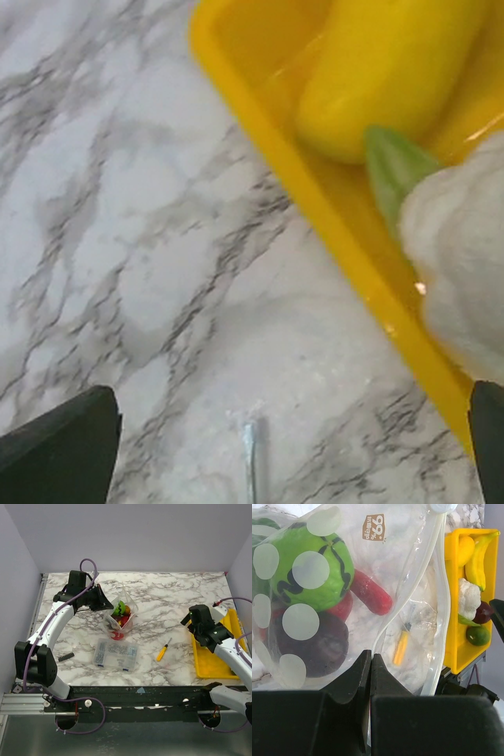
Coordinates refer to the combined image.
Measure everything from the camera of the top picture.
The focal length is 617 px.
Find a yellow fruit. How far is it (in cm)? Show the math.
Location: (401, 35)
Edges: (326, 20), (463, 64)
Size in pixels = sqrt((463 - 326)^2 + (64 - 20)^2) = 144 px
True size: about 5.9 cm
Depth = focal length * true size / size in pixels = 617 * 5.9 / 144 = 25.3 cm
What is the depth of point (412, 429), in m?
0.290
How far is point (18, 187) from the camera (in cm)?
35.4
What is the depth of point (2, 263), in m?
0.357
